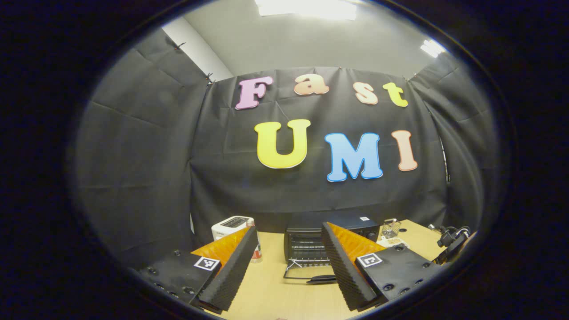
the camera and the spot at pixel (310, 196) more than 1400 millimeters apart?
No.

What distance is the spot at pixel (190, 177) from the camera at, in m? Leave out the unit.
0.852

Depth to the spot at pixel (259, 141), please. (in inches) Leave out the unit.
35.0

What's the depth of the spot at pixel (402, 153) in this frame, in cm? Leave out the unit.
73.4

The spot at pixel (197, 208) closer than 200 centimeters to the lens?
Yes.

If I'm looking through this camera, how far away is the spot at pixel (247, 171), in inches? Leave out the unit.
33.9

